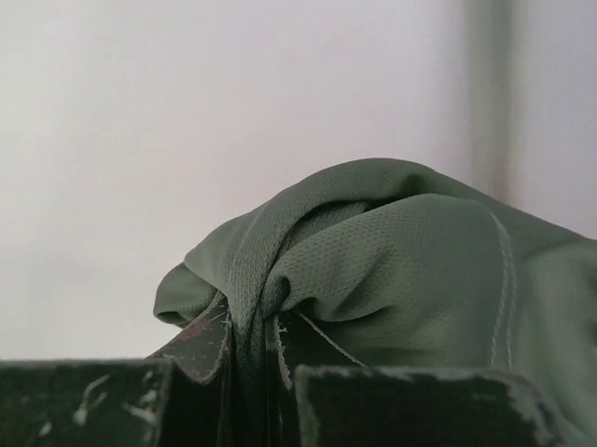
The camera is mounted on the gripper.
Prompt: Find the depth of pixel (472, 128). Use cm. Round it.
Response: 47 cm.

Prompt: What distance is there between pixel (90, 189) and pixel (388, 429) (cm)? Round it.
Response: 50 cm.

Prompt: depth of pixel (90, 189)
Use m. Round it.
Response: 0.46 m.

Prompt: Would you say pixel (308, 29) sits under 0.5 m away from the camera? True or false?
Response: True.

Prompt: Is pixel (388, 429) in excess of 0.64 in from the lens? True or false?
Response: True.

